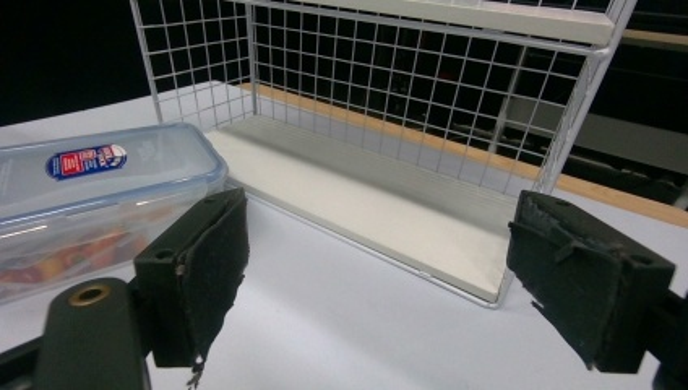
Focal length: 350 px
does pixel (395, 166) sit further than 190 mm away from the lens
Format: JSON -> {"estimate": true}
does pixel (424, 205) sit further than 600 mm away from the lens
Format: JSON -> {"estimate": false}
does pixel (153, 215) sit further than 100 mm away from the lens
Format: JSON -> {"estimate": true}
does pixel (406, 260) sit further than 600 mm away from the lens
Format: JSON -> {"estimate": false}
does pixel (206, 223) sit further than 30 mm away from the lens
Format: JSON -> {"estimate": true}
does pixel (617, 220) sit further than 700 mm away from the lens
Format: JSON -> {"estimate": false}
